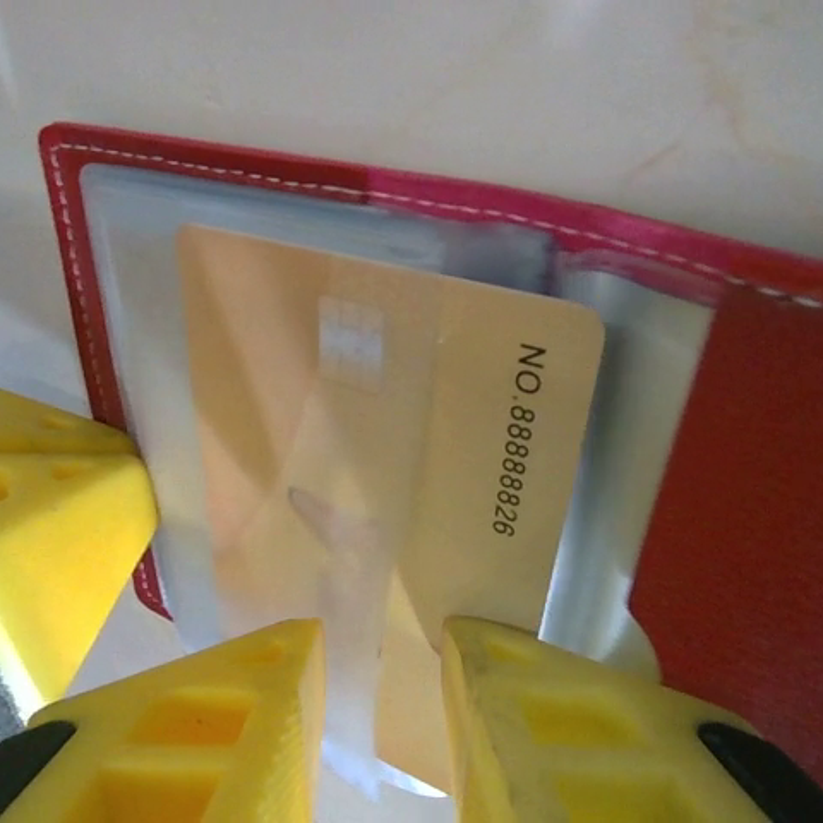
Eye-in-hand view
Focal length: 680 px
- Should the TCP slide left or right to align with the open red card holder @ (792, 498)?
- Right.
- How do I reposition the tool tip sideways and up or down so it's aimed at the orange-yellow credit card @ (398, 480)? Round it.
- Right 0 inches and up 1 inch.
